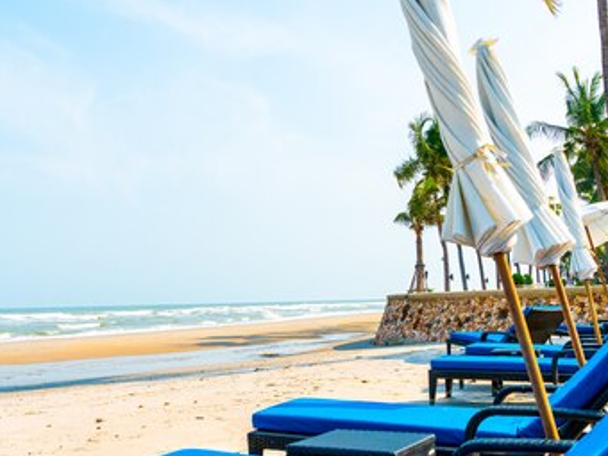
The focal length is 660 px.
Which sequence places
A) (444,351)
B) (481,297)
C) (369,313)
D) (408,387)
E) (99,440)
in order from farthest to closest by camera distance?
1. (369,313)
2. (481,297)
3. (444,351)
4. (408,387)
5. (99,440)

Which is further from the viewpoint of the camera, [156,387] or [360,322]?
[360,322]

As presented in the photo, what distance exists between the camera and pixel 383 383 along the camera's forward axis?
880 cm

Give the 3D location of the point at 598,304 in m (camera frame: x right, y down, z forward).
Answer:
(7.00, 1.86, 16.13)

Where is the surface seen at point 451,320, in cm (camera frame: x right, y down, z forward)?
(384, 245, 1747)

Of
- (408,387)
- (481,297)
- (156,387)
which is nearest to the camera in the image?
(408,387)

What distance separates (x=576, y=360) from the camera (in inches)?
221

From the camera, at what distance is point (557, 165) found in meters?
7.88

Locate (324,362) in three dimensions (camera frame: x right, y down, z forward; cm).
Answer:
(40, 268, 1310)

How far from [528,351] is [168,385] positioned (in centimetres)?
862

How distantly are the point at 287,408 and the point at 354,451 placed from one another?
4.10 feet

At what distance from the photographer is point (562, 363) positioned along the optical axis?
5885 mm

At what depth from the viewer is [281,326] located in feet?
127

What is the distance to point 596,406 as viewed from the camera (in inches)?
131

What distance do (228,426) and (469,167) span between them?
13.5ft

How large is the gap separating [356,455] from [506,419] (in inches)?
50.3

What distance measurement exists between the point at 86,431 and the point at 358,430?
388 cm

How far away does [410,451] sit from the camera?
277 cm

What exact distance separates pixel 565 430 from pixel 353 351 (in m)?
13.8

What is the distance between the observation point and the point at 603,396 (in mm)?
3313

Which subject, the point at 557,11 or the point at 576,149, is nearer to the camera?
the point at 557,11

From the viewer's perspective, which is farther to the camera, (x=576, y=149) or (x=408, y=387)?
(x=576, y=149)

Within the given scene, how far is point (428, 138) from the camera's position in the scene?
107ft
